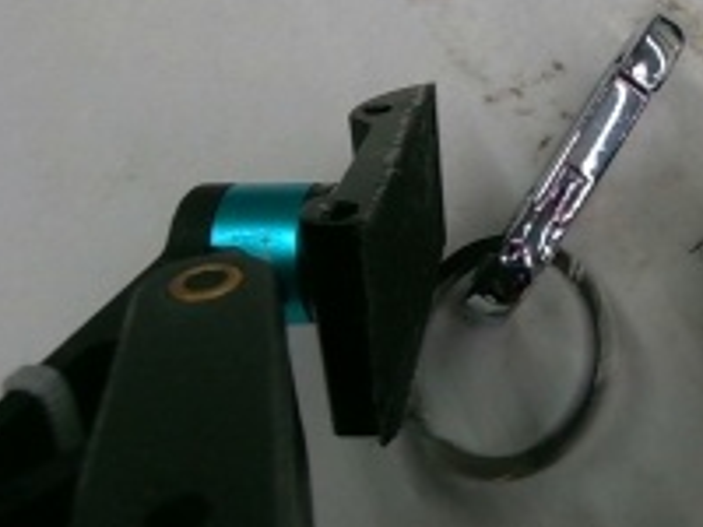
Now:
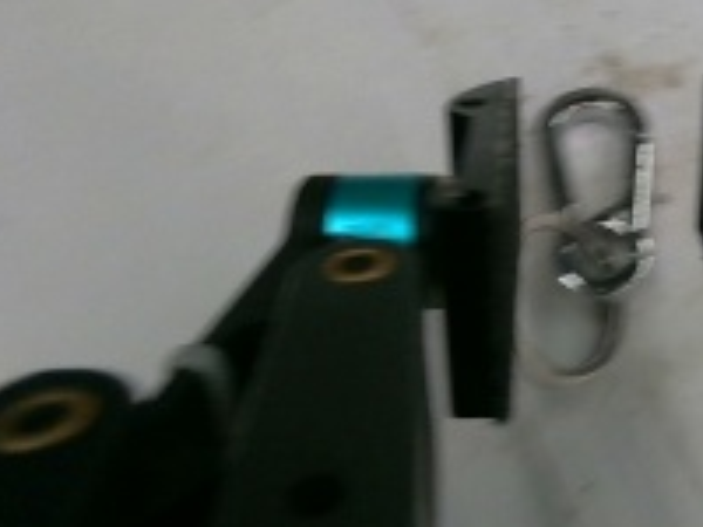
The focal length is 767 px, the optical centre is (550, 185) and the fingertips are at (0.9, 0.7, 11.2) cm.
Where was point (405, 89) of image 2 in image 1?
[394, 63]
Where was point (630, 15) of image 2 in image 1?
out of view
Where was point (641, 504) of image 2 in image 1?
out of view
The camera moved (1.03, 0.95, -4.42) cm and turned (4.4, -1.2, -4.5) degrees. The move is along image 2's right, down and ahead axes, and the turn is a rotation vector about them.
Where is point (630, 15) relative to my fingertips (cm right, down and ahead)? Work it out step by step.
Same point in image 1: out of view, so can't triangulate
Estimated depth ≈ 17.7 cm
Right of the camera = (x - centre x) · depth / focal length = (630 - 550) · 17.7 / 767 = 1.8 cm
Down from the camera = (y - centre y) · depth / focal length = (15 - 185) · 17.7 / 767 = -3.9 cm
From the fingertips = (right, down, depth) - fingertips = (1.8, -3.9, 17.7) - (0.9, 0.7, 11.2) = (0.9, -4.6, 6.5) cm
Would closing now pinch that exact spot? no
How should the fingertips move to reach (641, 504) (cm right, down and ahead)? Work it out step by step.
Same point in image 1: out of view, so can't triangulate
Estimated depth ≈ 12.3 cm
Right of the camera = (x - centre x) · depth / focal length = (641 - 550) · 12.3 / 767 = 1.5 cm
Down from the camera = (y - centre y) · depth / focal length = (504 - 185) · 12.3 / 767 = 5.1 cm
From the fingertips = (right, down, depth) - fingertips = (1.5, 5.1, 12.3) - (0.9, 0.7, 11.2) = (0.6, 4.4, 1.1) cm
Would closing now pinch that exact spot? no
